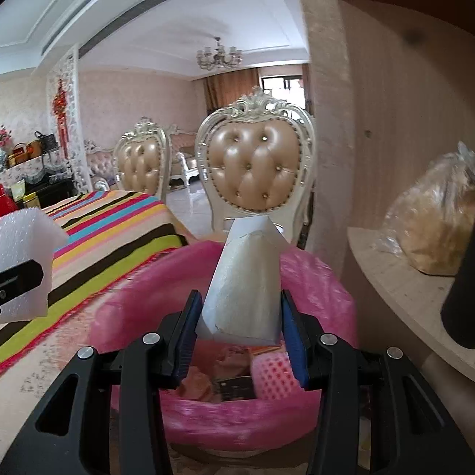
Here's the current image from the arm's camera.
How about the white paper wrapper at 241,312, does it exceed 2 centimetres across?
yes
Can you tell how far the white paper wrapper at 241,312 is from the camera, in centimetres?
approx. 10.9 centimetres
